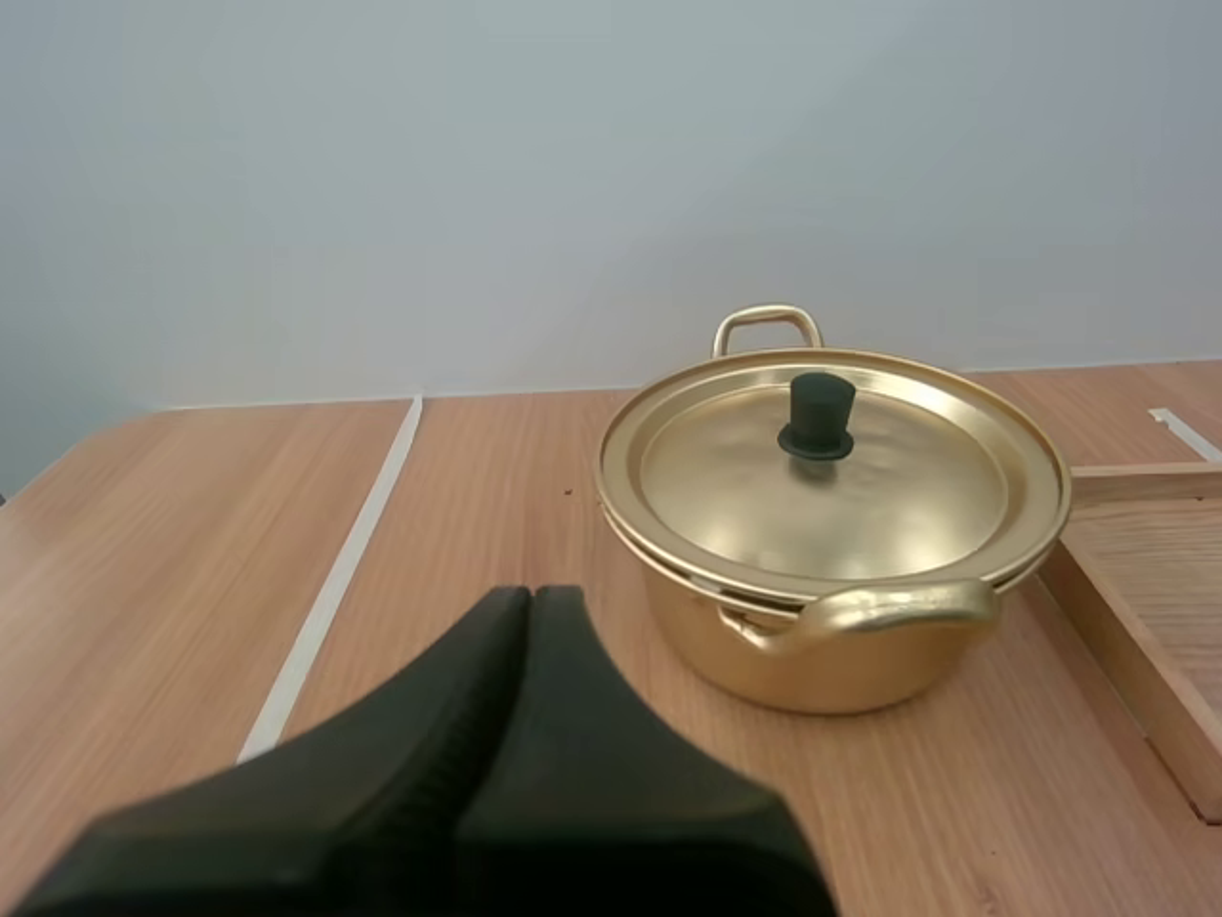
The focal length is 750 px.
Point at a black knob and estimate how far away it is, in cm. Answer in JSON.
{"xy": [816, 434], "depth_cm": 27.0}
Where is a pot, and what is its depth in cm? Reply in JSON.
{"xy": [829, 511], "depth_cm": 25.0}
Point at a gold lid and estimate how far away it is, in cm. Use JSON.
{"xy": [948, 488], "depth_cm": 25.9}
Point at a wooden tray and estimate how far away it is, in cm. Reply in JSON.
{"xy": [1131, 574], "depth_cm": 30.8}
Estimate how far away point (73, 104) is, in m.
0.399
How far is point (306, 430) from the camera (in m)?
0.476
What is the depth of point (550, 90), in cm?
39.6
